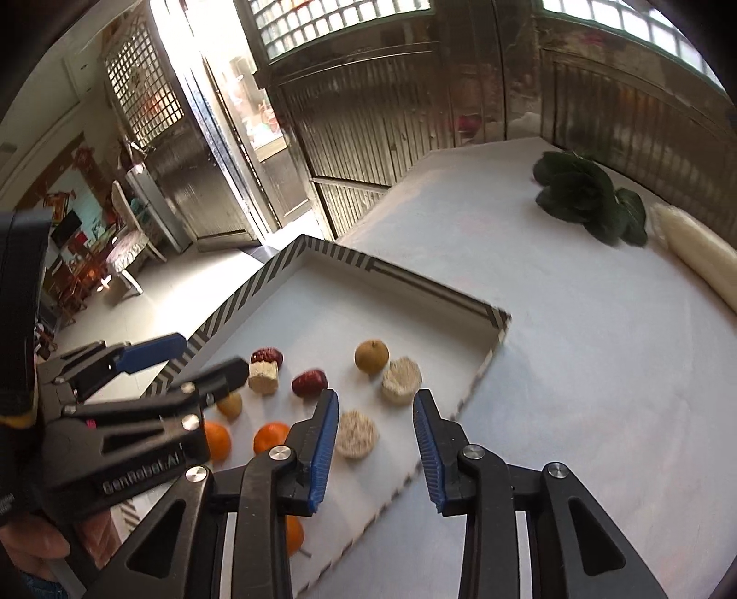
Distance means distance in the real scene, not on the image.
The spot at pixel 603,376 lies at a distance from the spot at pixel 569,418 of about 0.050m.
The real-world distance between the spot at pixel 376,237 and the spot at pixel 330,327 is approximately 0.130m.
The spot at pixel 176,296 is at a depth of 1.774m.
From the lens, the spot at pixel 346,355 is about 0.228m away.
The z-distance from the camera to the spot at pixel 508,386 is 0.184m.
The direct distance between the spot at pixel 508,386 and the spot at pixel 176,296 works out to 2.251m.
